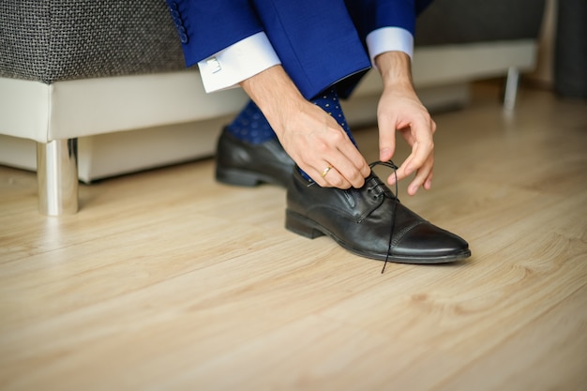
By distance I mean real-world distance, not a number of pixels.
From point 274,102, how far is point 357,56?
0.41 feet

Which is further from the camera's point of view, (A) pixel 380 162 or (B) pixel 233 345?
(A) pixel 380 162

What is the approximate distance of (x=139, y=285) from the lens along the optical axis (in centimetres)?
79

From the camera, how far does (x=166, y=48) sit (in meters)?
1.11

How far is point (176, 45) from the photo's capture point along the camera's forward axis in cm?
113

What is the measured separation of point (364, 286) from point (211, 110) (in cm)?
59

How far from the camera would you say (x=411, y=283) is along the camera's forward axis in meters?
0.82

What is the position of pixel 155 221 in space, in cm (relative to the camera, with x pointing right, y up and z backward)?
(-22, -4, -105)

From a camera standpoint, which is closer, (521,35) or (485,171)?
(485,171)

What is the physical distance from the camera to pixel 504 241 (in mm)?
985

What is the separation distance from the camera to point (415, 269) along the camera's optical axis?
0.87 metres

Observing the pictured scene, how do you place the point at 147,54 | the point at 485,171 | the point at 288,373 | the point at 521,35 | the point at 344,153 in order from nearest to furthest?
1. the point at 288,373
2. the point at 344,153
3. the point at 147,54
4. the point at 485,171
5. the point at 521,35

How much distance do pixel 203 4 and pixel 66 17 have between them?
21 cm

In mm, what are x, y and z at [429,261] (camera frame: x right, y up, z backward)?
(175, -84, -857)

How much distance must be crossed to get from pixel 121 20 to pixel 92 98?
0.42 feet

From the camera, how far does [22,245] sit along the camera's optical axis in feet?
2.98

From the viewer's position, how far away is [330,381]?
1.93ft

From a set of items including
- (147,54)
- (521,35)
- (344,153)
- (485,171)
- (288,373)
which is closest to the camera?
(288,373)

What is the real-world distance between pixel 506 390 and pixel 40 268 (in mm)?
560

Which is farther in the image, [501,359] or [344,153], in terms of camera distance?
[344,153]

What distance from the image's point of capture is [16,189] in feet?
3.84

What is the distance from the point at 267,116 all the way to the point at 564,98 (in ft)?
6.85

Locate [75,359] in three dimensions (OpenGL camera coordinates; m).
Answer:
(-0.20, -0.15, -0.61)
